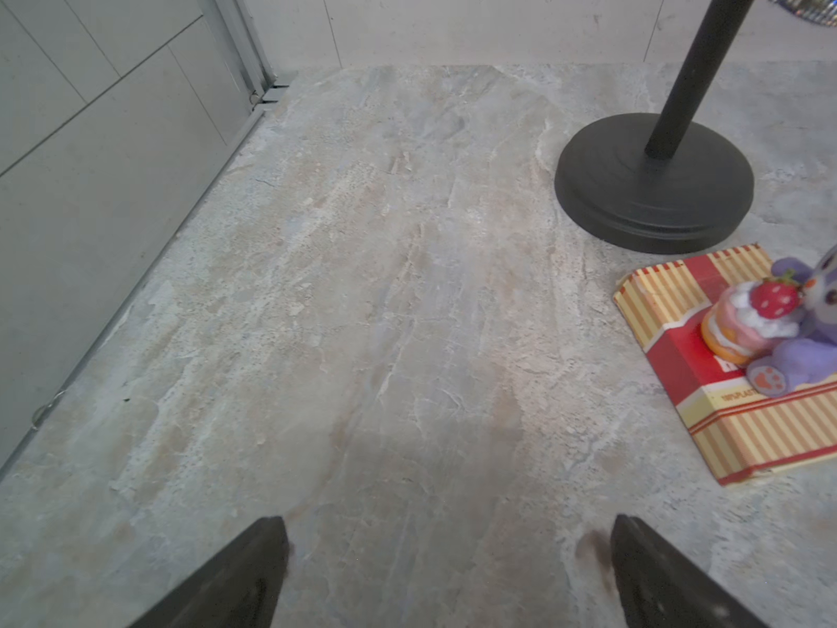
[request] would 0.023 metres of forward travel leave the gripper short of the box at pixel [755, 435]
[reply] yes
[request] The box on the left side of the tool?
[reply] no
